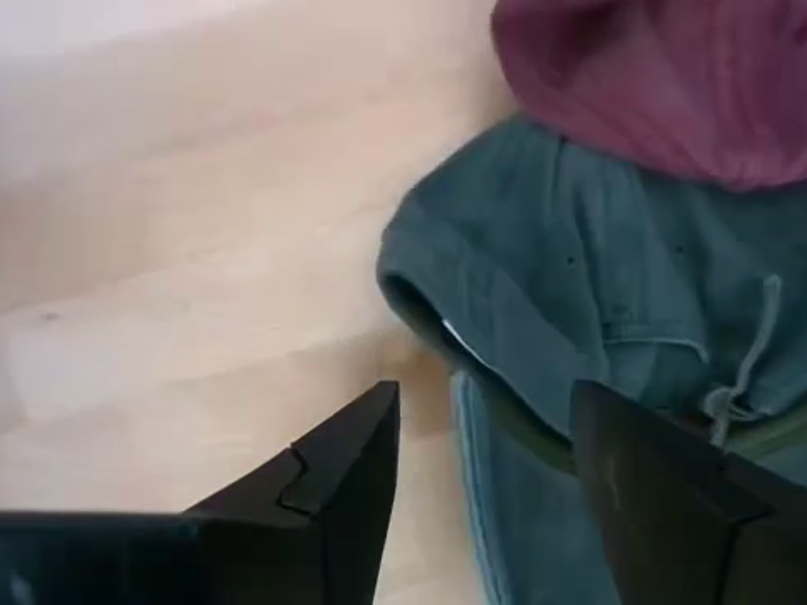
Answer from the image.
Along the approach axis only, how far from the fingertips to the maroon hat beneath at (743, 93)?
Something like 125 mm.
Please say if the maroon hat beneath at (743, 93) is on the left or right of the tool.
Confirmed: right.
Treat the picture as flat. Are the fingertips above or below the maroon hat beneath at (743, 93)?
In the picture, the fingertips are below the maroon hat beneath at (743, 93).
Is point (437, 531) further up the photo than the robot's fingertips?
No.
